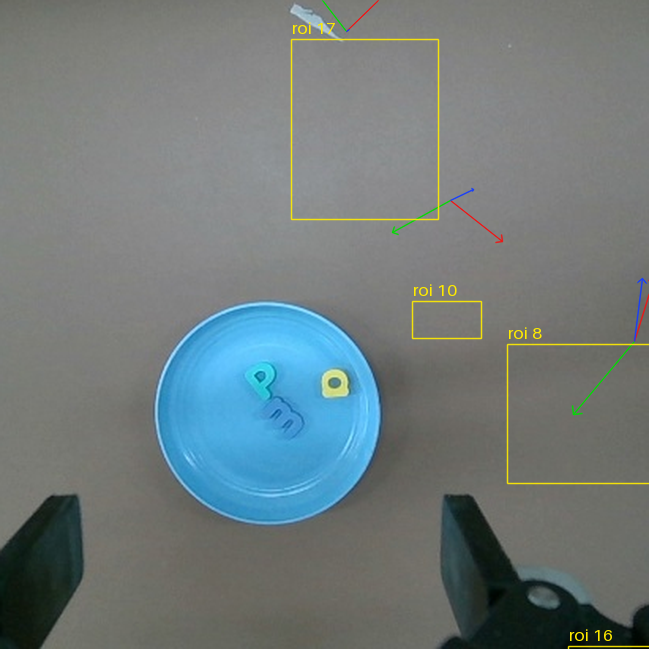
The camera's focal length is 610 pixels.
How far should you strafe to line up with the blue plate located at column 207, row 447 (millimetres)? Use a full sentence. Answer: The off-center distance of the blue plate located at column 207, row 447 from the gripper centerline is 76 mm left.
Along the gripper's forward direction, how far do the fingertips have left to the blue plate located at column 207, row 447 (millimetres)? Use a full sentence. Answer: In the gripper's forward direction, the gap from the tips to the blue plate located at column 207, row 447 measures 382 mm.
